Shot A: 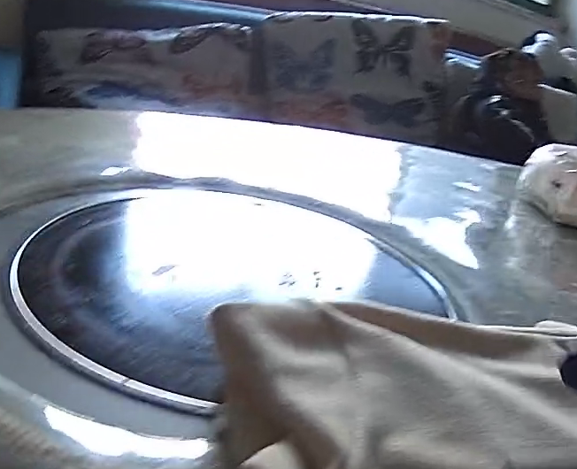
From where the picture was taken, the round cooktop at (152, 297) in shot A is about 300 mm away.
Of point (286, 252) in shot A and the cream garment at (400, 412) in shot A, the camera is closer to the cream garment at (400, 412) in shot A.
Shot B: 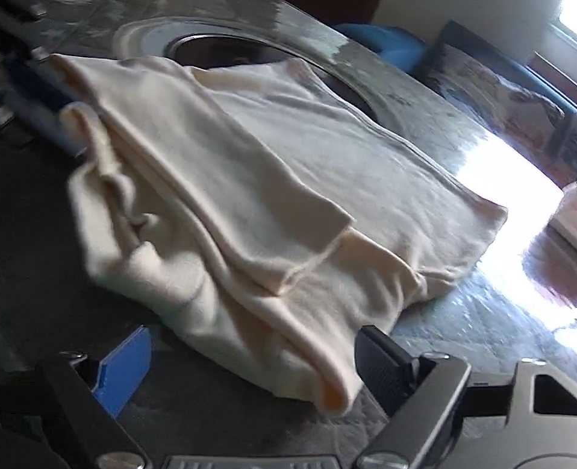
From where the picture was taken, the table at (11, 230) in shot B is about 184 mm away.
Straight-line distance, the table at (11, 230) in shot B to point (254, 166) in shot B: 145 mm.
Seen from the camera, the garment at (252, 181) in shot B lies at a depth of 261 mm.
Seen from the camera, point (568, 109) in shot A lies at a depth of 2285 mm.
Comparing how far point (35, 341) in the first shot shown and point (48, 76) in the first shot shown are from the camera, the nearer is point (35, 341) in the first shot shown.
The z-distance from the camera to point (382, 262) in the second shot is 245 mm.
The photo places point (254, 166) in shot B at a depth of 268 mm.
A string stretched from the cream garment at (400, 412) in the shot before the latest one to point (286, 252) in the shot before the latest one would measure 182 mm.
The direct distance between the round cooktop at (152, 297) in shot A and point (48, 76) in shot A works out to 1573 mm.
